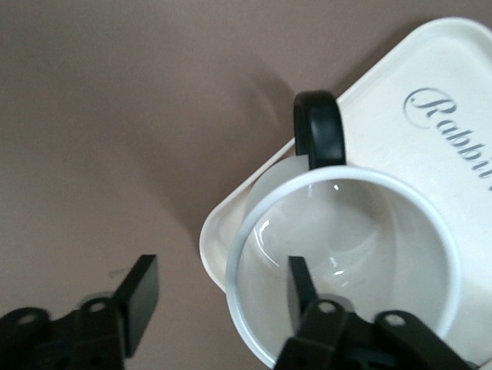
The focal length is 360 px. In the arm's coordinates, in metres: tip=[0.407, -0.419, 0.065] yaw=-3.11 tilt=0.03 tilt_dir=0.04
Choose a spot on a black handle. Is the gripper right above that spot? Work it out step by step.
Black handle: pixel (318, 122)
Spot straight below the gripper: (230, 239)
Gap right in the picture ~ 0.043 m
Gap up in the picture ~ 0.074 m
Picture right, in the arm's axes = (cos(yaw), sin(yaw)) = (cos(-3.11), sin(-3.11)) = (-1.000, -0.032)
Picture up, in the arm's axes = (-sin(yaw), cos(yaw)) = (0.032, -1.000)
Move = gap right * picture right + gap up * picture up = 0.043 * (-1.000, -0.032) + 0.074 * (0.032, -1.000) = (-0.041, -0.075) m
Goal = tip + move = (0.407, -0.419) + (-0.041, -0.075) = (0.366, -0.494) m
Length of the move = sqrt((-0.041)**2 + (-0.075)**2) = 0.085 m
Lined up (within 0.02 m)? 0.085 >= 0.02, so no
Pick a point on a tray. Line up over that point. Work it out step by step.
Tray: pixel (442, 116)
Spot straight below the gripper: (230, 239)
Gap right in the picture ~ 0.132 m
Gap up in the picture ~ 0.075 m
Picture right, in the arm's axes = (cos(yaw), sin(yaw)) = (cos(-3.11), sin(-3.11)) = (-1.000, -0.032)
Picture up, in the arm's axes = (-sin(yaw), cos(yaw)) = (0.032, -1.000)
Move = gap right * picture right + gap up * picture up = 0.132 * (-1.000, -0.032) + 0.075 * (0.032, -1.000) = (-0.130, -0.079) m
Goal = tip + move = (0.407, -0.419) + (-0.130, -0.079) = (0.277, -0.498) m
Length of the move = sqrt((-0.130)**2 + (-0.079)**2) = 0.152 m
Lined up already (within 0.02 m)? 0.152 >= 0.02, so no
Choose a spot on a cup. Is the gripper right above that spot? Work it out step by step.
Cup: pixel (376, 244)
Spot straight below the gripper: (230, 239)
Gap right in the picture ~ 0.092 m
Gap up in the picture ~ -0.006 m
Picture right, in the arm's axes = (cos(yaw), sin(yaw)) = (cos(-3.11), sin(-3.11)) = (-1.000, -0.032)
Picture up, in the arm's axes = (-sin(yaw), cos(yaw)) = (0.032, -1.000)
Move = gap right * picture right + gap up * picture up = 0.092 * (-1.000, -0.032) + (-0.006) * (0.032, -1.000) = (-0.092, 0.003) m
Goal = tip + move = (0.407, -0.419) + (-0.092, 0.003) = (0.315, -0.416) m
Length of the move = sqrt((-0.092)**2 + 0.003**2) = 0.092 m
Lined up (within 0.02 m)? 0.092 >= 0.02, so no
